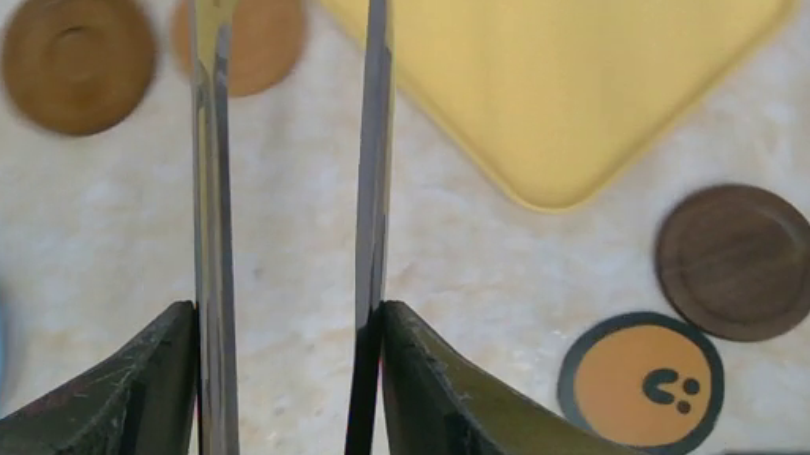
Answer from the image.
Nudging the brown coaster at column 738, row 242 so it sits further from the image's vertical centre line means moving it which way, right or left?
right

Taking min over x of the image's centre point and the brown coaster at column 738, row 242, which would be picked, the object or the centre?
the centre

